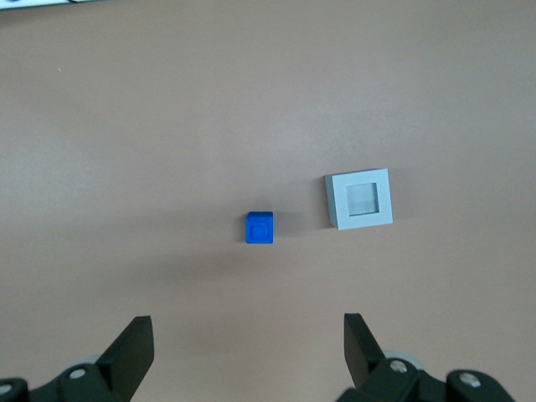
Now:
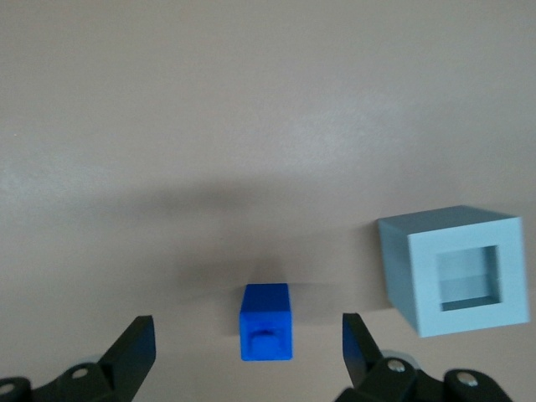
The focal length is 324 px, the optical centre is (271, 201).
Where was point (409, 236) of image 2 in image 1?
[332, 177]
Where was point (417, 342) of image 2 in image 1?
[347, 248]
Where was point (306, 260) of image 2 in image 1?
[284, 198]
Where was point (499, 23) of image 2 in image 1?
[391, 69]
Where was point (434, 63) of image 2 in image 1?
[356, 89]
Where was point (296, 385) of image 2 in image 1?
[277, 273]
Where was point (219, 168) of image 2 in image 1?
[236, 144]
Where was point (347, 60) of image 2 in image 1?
[308, 86]
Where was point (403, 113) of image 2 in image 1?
[338, 116]
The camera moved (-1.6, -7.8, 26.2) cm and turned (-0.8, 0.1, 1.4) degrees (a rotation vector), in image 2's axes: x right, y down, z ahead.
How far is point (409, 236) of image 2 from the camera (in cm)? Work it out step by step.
In image 1: (332, 177)
Lens distortion: small
Corrected for the turn = (332, 177) rotated by (0.8, -0.1, -1.4) degrees = (331, 171)
Parallax in x = 331 - 409 = -78 px
Pixels from centre = 331 - 271 = 60 px
Depth = (focal length * move right - pixels from centre * move ahead) / parallax = (324 * (-1.6) - 60 * 26.2) / (-78) = (-518.4 - 1572) / (-78) = -2090.4 / (-78) = 26.8 cm
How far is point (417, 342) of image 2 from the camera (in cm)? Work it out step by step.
In image 1: (347, 248)
Lens distortion: small
Corrected for the turn = (347, 248) rotated by (0.8, -0.1, -1.4) degrees = (347, 242)
Parallax in y = 242 - 342 = -100 px
Pixels from centre = 242 - 201 = 41 px
Depth = (focal length * move down - pixels from centre * move ahead) / parallax = (324 * (-7.8) - 41 * 26.2) / (-100) = (-2527.2 - 1074.2) / (-100) = -3601.4 / (-100) = 36.0 cm
